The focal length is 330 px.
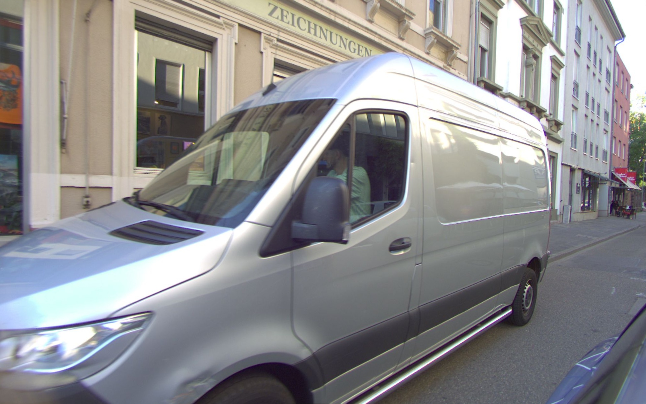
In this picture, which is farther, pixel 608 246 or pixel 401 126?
pixel 608 246

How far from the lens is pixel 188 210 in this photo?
1740mm

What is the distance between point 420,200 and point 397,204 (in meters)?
0.23

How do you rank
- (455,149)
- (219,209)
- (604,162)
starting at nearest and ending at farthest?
(219,209) → (455,149) → (604,162)

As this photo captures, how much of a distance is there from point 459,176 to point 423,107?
0.67 metres

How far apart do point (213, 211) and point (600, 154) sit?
99.3ft

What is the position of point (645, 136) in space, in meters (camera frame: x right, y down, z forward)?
(41.64, -7.60, 42.56)

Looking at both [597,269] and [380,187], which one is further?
[597,269]

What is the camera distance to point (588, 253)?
9616 mm

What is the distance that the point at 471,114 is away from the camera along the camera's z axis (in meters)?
2.93

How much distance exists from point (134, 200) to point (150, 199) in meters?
0.31

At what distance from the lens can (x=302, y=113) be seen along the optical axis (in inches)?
71.9

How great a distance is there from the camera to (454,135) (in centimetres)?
273

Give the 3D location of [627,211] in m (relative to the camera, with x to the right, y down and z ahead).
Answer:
(26.05, 1.09, 28.20)

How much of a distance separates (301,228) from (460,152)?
59.4 inches

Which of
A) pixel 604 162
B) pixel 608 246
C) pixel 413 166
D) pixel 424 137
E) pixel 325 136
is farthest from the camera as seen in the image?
pixel 604 162

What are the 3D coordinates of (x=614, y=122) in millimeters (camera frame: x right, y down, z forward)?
(23338, -5728, 26378)

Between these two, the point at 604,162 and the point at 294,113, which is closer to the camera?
the point at 294,113

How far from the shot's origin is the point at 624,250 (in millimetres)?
9997

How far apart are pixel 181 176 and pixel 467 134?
2.53 meters

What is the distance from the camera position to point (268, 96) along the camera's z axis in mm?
2420

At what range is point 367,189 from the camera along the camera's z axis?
237cm

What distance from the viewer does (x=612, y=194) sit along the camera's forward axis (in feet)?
87.1
